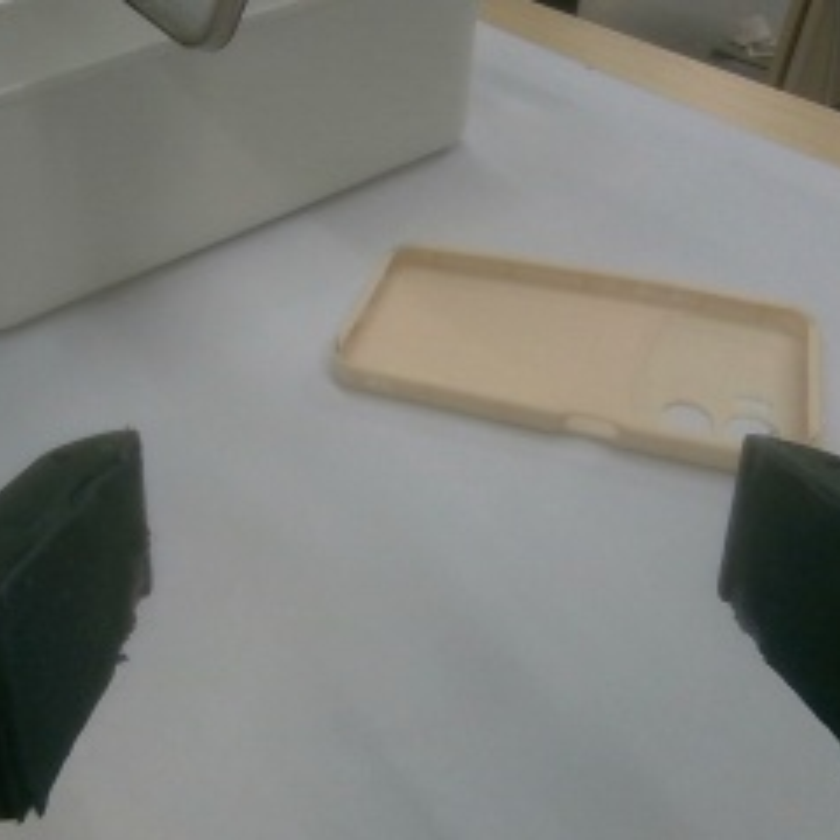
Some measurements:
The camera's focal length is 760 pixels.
Along whichever side is longest, how long is the beige case at pixel x=663, y=369? Use meters. Number only.
0.170
What distance separates the beige case at pixel x=663, y=369 from the camera? Use meters. Number only.
0.278
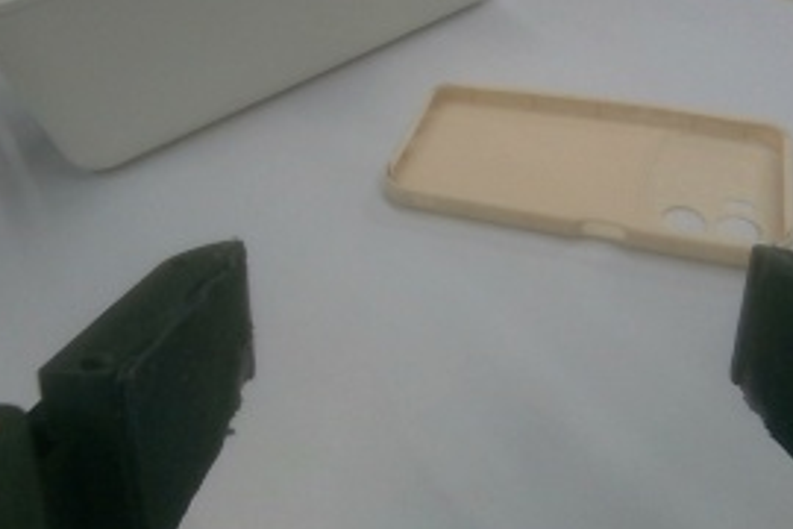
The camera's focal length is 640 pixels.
What distance separates the beige case at pixel x=647, y=177 from the camera? Use meters. Number only.
0.280
